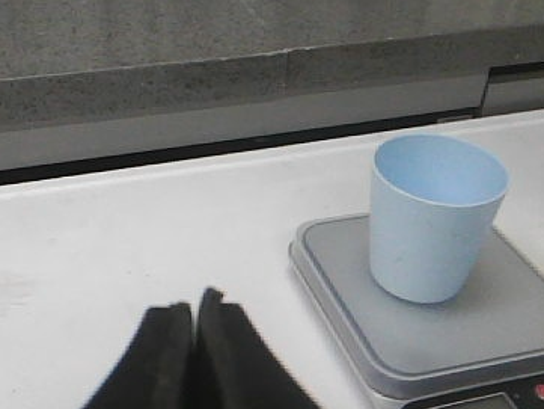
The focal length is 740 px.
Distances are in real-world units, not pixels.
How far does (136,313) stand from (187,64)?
20.9 centimetres

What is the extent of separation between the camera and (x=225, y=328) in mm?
111

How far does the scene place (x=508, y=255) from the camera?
1.671 ft

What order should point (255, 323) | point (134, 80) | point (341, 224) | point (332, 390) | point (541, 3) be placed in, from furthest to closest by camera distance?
point (541, 3)
point (134, 80)
point (341, 224)
point (255, 323)
point (332, 390)

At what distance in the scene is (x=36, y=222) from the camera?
554 millimetres

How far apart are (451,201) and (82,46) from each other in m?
0.32

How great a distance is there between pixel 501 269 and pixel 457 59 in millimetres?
254

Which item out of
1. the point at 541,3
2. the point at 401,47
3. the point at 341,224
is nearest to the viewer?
the point at 341,224

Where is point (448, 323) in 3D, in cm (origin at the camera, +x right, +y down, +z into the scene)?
(10.2, 7.0, 45.2)

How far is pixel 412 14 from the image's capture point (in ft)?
2.28

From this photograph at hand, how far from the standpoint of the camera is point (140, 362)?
99mm

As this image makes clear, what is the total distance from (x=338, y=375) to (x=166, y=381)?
374 millimetres

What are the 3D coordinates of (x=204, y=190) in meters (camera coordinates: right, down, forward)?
(-0.056, -0.011, 0.606)

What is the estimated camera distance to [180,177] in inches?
24.42

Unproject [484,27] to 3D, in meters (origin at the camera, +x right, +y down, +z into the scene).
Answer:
(0.187, -0.157, 0.678)

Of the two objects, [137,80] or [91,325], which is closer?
[91,325]

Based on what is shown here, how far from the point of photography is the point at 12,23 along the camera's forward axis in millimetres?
622

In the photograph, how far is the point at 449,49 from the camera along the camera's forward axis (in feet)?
2.21

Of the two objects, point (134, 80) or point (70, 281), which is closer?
point (70, 281)

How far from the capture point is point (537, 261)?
0.56 meters

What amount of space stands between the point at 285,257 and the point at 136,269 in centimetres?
10.9

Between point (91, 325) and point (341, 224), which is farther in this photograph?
point (341, 224)

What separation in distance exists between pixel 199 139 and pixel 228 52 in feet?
0.28
